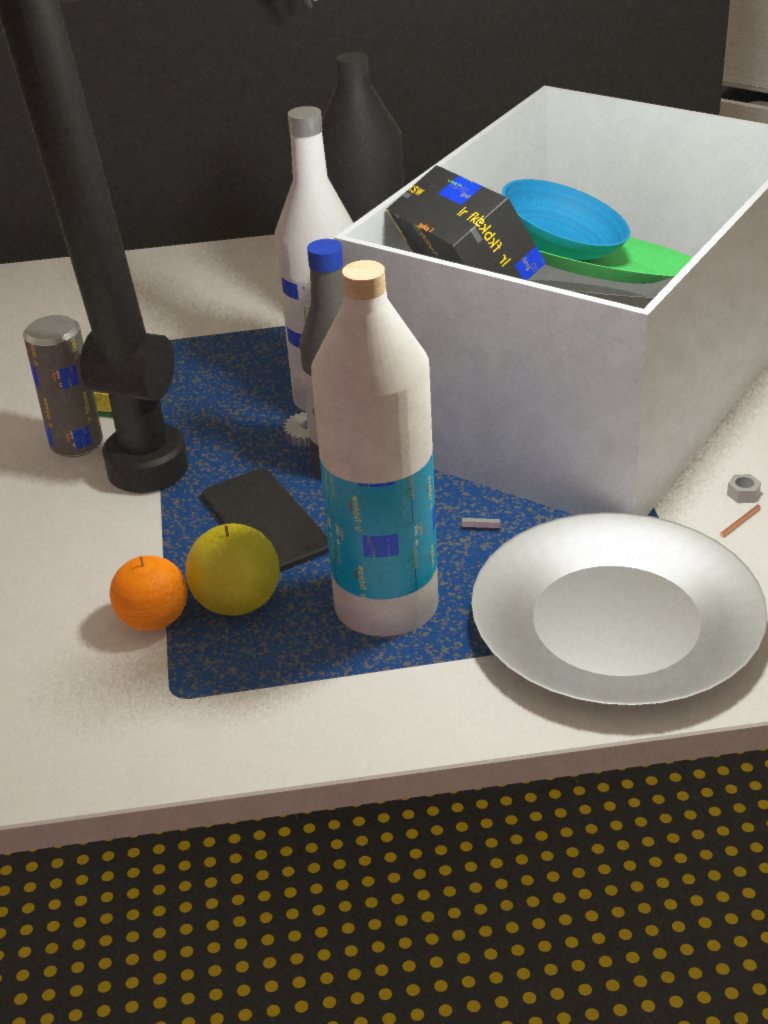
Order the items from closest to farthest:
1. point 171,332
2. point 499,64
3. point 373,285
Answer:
point 373,285 < point 171,332 < point 499,64

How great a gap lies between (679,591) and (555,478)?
0.521 feet

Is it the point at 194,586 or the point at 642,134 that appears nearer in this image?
the point at 194,586

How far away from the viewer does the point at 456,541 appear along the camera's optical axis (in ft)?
4.11

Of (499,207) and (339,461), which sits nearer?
(339,461)

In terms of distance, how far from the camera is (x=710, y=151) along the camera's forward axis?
1.44 metres

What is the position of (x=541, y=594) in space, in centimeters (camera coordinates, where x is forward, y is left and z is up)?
(118.3, -13.2, -6.9)

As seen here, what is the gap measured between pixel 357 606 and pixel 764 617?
32.4 cm

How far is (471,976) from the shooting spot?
1.67 metres

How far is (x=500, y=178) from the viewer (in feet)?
4.84

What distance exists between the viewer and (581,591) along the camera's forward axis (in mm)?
1184

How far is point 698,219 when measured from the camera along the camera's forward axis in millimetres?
1491

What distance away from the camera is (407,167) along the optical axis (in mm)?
1805

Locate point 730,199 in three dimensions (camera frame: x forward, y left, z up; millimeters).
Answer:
(1459, -357, 322)

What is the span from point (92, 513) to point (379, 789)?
43.1 cm

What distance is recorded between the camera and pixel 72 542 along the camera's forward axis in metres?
1.28

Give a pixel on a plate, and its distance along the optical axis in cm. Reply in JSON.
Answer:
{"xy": [619, 608], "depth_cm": 116.4}

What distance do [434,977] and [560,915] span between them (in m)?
0.18
